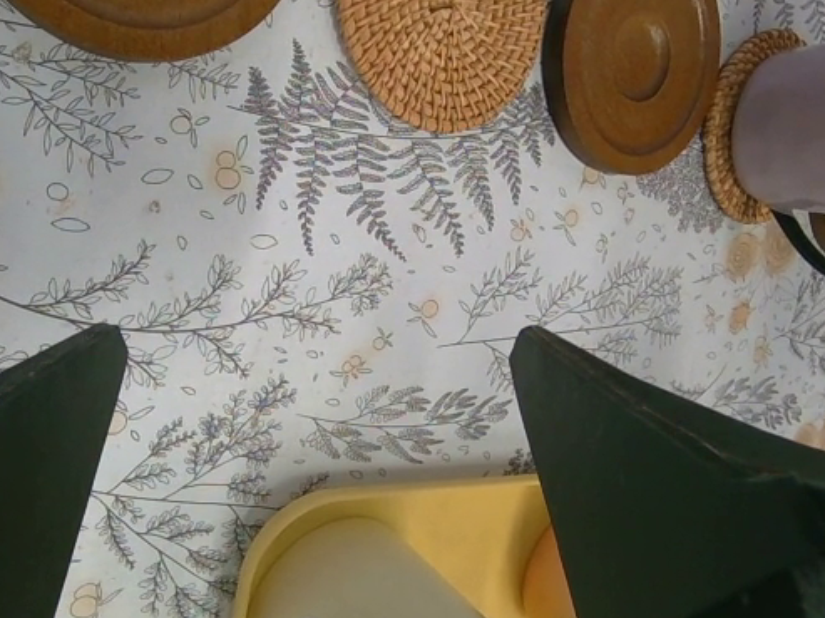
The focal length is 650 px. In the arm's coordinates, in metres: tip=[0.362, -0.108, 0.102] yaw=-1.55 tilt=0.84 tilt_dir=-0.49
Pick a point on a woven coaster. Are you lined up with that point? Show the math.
Woven coaster: at (738, 205)
Going straight down, the gripper lands at: (194, 270)
Offset right in the picture ~ 0.307 m
Offset up in the picture ~ 0.013 m
Picture right, in the arm's axes = (cos(yaw), sin(yaw)) = (cos(-1.55), sin(-1.55)) = (0.021, -1.000)
Picture up, in the arm's axes = (-sin(yaw), cos(yaw)) = (1.000, 0.021)
Move = offset right * picture right + offset up * picture up = 0.307 * (0.021, -1.000) + 0.013 * (1.000, 0.021) = (0.019, -0.307) m
Target = tip + move = (0.362, -0.108) + (0.019, -0.307) = (0.381, -0.415) m
Distance to move = sqrt(0.019**2 + (-0.307)**2) = 0.308 m
Lined up (within 0.02 m)? 0.308 >= 0.02, so no
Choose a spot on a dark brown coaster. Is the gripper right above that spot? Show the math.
Dark brown coaster: at (631, 46)
Going straight down, the gripper lands at: (194, 270)
Offset right in the picture ~ 0.205 m
Offset up in the picture ~ 0.090 m
Picture right, in the arm's axes = (cos(yaw), sin(yaw)) = (cos(-1.55), sin(-1.55)) = (0.021, -1.000)
Picture up, in the arm's axes = (-sin(yaw), cos(yaw)) = (1.000, 0.021)
Move = offset right * picture right + offset up * picture up = 0.205 * (0.021, -1.000) + 0.090 * (1.000, 0.021) = (0.094, -0.203) m
Target = tip + move = (0.362, -0.108) + (0.094, -0.203) = (0.456, -0.311) m
Distance to move = sqrt(0.094**2 + (-0.203)**2) = 0.224 m
Lined up (within 0.02 m)? 0.224 >= 0.02, so no
